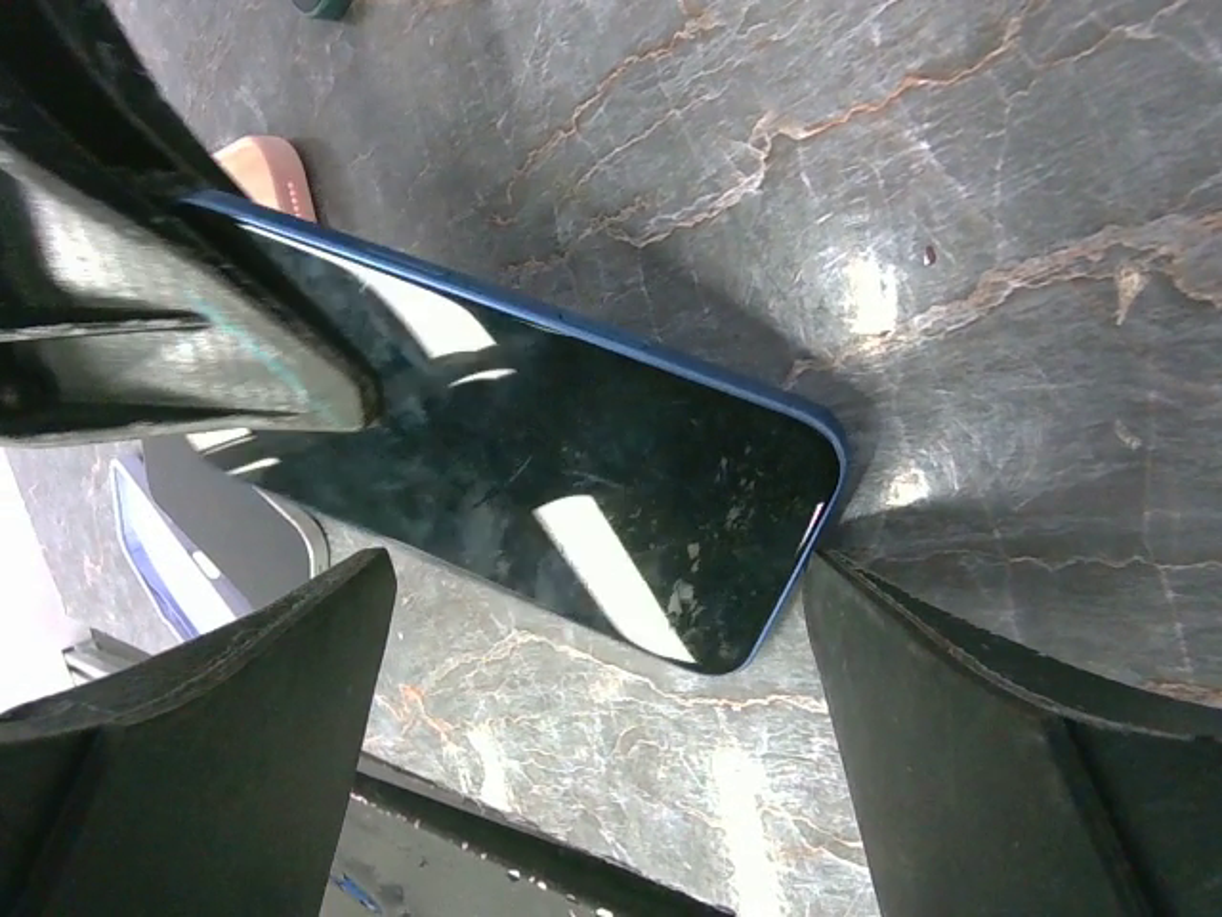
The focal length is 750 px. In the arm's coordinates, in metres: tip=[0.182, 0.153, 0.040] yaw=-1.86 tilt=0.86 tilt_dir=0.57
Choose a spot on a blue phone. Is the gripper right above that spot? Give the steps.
Blue phone: at (646, 491)
Where the gripper would land: (639, 541)
Error right in the image ≈ 0.003 m
Error up in the image ≈ 0.012 m
Image right, in the arm's axes = (cos(yaw), sin(yaw)) = (cos(-1.86), sin(-1.86)) = (-0.285, -0.958)
Image up, in the arm's axes = (-sin(yaw), cos(yaw)) = (0.958, -0.285)
Move = error right * image right + error up * image up = 0.003 * (-0.285, -0.958) + 0.012 * (0.958, -0.285) = (0.011, -0.006) m
Goal = tip + move = (0.182, 0.153) + (0.011, -0.006) = (0.193, 0.147) m
Length of the move = sqrt(0.011^2 + (-0.006)^2) = 0.013 m
Lined up (within 0.02 m)? 0.013 < 0.02, so yes
